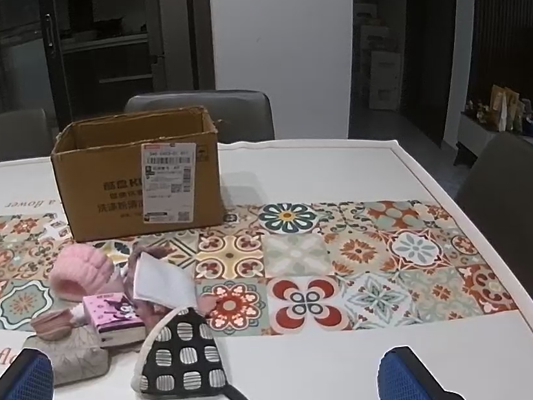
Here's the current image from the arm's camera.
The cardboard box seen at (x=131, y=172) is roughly 22.9 centimeters across.
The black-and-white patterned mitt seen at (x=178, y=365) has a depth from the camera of 35.2 centimeters.
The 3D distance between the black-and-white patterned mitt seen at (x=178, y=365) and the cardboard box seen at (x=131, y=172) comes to 28.7 centimeters.
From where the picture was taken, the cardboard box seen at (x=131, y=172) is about 53.6 centimeters away.
